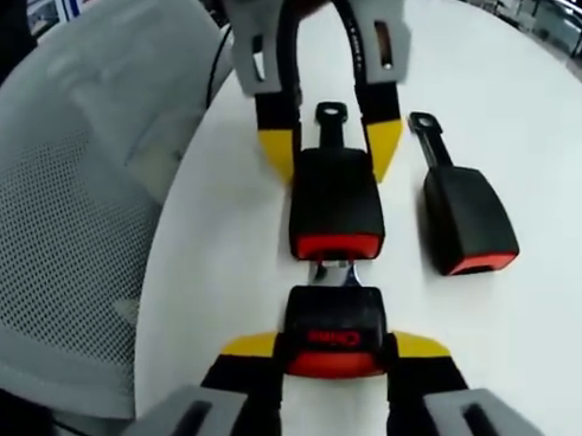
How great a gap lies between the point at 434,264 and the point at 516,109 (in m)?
0.292

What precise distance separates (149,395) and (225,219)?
0.132m

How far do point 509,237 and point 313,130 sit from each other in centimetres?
17.0

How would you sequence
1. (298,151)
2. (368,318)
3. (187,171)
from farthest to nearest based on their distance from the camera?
(187,171) → (298,151) → (368,318)

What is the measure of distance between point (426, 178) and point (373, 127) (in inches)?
2.30

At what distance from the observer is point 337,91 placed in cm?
23.5

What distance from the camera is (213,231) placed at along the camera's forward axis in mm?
164

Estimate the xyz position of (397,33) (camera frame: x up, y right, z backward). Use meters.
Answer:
(0.093, 0.049, -0.091)

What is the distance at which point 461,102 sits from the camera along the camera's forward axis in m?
0.220

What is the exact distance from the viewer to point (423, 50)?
300 millimetres

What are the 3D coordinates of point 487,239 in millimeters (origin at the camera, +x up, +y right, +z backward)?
(-12, 109, -108)

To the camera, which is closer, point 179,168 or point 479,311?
point 479,311

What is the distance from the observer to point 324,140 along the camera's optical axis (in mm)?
184

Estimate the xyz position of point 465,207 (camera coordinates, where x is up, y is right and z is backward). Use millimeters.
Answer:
(7, 101, -121)

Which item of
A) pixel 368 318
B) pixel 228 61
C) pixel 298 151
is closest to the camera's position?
pixel 368 318

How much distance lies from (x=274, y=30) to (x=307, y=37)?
0.307 m

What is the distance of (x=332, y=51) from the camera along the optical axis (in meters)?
0.294

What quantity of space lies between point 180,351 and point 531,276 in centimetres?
24.6

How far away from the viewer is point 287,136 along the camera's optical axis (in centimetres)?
14.0

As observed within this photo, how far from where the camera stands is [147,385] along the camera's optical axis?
0.114 m

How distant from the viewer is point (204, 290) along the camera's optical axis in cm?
14.4

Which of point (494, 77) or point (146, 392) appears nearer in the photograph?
point (146, 392)

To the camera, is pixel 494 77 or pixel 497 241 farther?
pixel 494 77
